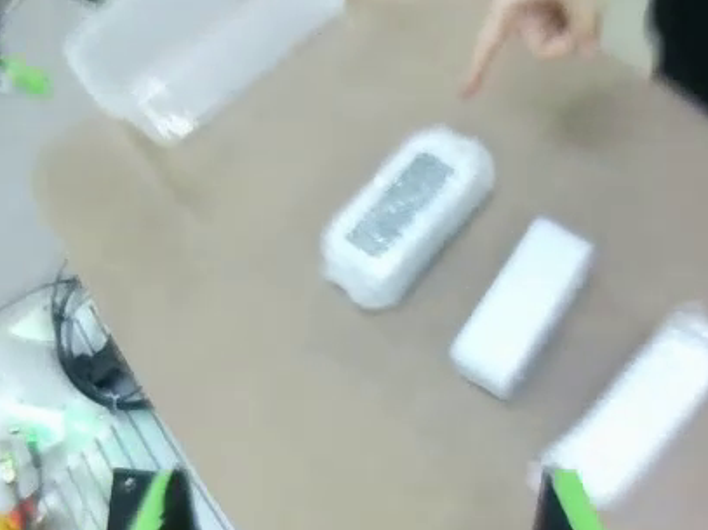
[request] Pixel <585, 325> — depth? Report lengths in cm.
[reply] Maybe 50.0cm.
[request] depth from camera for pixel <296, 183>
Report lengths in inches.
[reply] I'd estimate 25.2in.
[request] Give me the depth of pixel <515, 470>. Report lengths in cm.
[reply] It's roughly 46.9cm from the lens.
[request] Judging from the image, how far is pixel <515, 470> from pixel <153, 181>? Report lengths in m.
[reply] My estimate is 0.499m.
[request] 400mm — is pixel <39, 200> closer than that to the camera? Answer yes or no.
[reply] No.
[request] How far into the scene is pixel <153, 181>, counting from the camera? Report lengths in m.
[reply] Somewhere near 0.701m.
